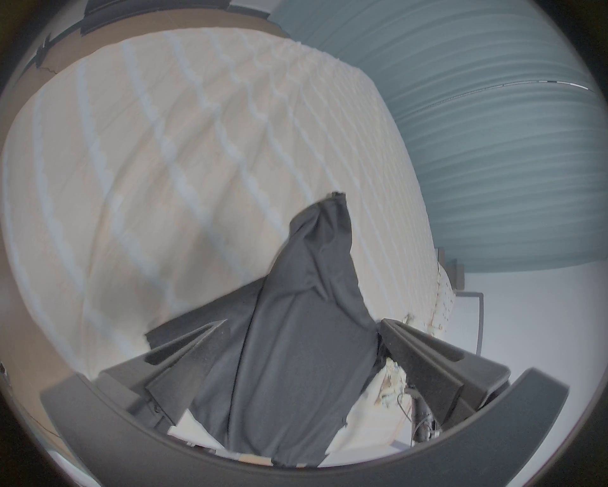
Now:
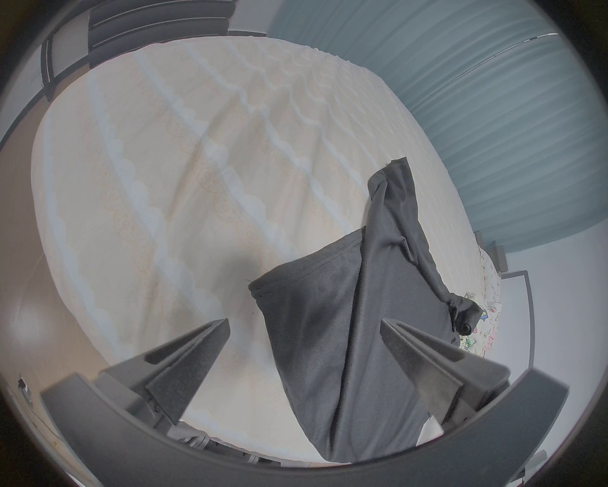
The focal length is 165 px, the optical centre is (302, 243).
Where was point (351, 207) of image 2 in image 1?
[257, 254]
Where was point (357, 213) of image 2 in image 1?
[263, 260]
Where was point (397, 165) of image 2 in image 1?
[332, 202]
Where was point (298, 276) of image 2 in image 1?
[184, 326]
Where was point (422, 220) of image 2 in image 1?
[358, 252]
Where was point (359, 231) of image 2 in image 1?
[260, 281]
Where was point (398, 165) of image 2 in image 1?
[333, 203]
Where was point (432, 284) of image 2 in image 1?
[353, 317]
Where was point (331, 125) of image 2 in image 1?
[263, 152]
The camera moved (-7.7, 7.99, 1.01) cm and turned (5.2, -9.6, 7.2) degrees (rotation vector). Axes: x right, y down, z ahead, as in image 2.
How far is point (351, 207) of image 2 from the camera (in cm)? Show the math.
Same point in image 1: (257, 254)
Lens distortion: small
With the camera's turn undone = (257, 254) rotated by (-5.2, 9.6, -7.2) degrees = (288, 272)
Shift in y = 272 − 207 = 65 px
Pixels from centre = 272 − 243 = 29 px
Depth = (focal length × move down − pixels from centre × move ahead) ÷ shift = (165 × 7.99 − 29 × 1.01) ÷ 65 = (1318.35 − 29.29) ÷ 65 = 1289.06 ÷ 65 = 19.8 cm
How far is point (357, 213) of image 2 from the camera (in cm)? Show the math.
Same point in image 1: (263, 260)
Lens distortion: small
With the camera's turn undone = (263, 260) rotated by (-5.2, 9.6, -7.2) degrees = (294, 278)
Shift in y = 278 − 213 = 65 px
Pixels from centre = 278 − 243 = 35 px
Depth = (focal length × move down − pixels from centre × move ahead) ÷ shift = (165 × 7.99 − 35 × 1.01) ÷ 65 = (1318.35 − 35.35) ÷ 65 = 1283 ÷ 65 = 19.7 cm
